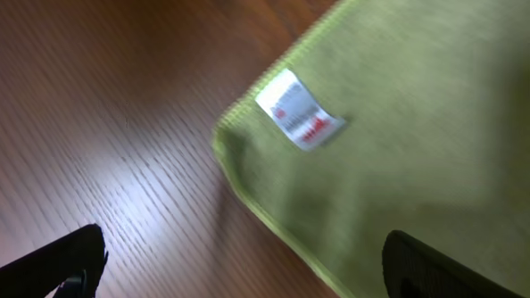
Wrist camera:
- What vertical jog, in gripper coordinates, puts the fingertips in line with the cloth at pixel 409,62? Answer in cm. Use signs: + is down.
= -5.2
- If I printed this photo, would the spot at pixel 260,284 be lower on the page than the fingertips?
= yes
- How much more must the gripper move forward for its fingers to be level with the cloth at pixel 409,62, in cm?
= 6.0
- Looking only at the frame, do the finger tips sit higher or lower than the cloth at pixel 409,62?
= lower
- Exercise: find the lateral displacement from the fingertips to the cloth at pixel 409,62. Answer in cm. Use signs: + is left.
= -7.4
